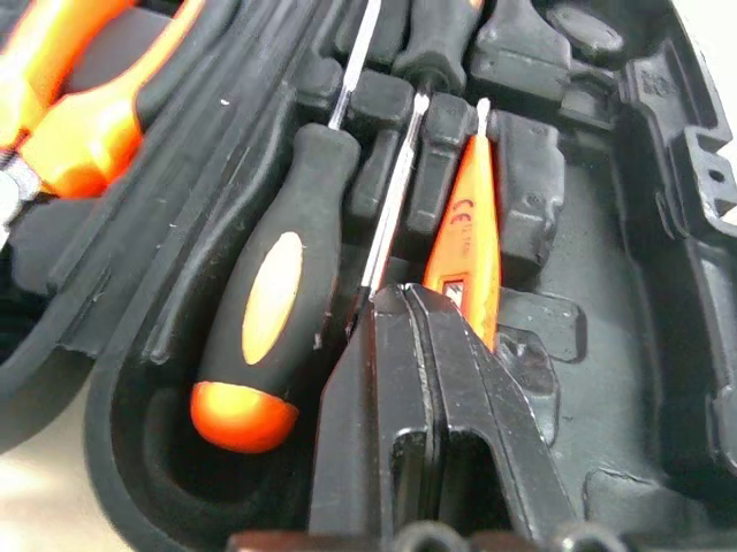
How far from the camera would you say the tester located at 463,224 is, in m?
~0.114 metres
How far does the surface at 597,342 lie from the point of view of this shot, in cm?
~12.3 centimetres
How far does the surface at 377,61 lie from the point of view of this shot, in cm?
~15.6 centimetres
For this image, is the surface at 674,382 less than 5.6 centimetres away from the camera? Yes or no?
No
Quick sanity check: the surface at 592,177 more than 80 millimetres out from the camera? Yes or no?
Yes
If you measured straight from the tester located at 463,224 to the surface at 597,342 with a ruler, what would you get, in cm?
~5.0 centimetres
